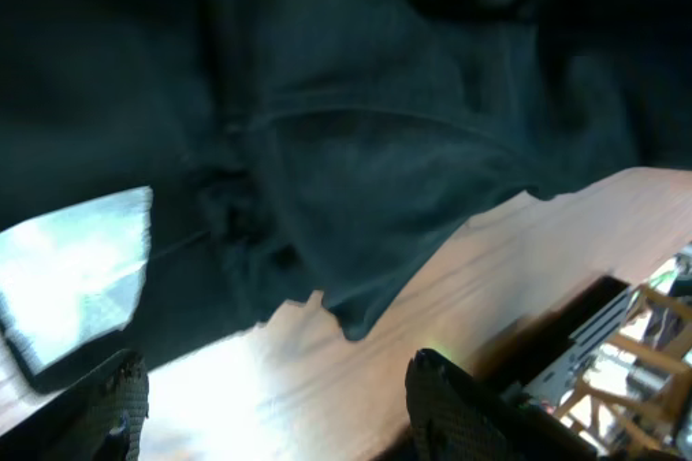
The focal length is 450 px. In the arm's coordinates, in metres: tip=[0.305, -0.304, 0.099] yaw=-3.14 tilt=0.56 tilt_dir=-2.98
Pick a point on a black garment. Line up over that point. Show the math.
Black garment: at (333, 106)
Going straight down, the gripper lands at: (159, 237)
Offset right in the image ~ 0.065 m
Offset up in the image ~ 0.044 m
Image right, in the arm's axes = (cos(yaw), sin(yaw)) = (cos(-3.14), sin(-3.14)) = (-1.000, -0.002)
Image up, in the arm's axes = (-sin(yaw), cos(yaw)) = (0.002, -1.000)
Move = offset right * image right + offset up * image up = 0.065 * (-1.000, -0.002) + 0.044 * (0.002, -1.000) = (-0.065, -0.044) m
New position = tip + move = (0.305, -0.304) + (-0.065, -0.044) = (0.240, -0.348) m
Length of the move = sqrt((-0.065)**2 + (-0.044)**2) = 0.078 m
Lined up to begin with (within 0.02 m)? 0.078 >= 0.02, so no
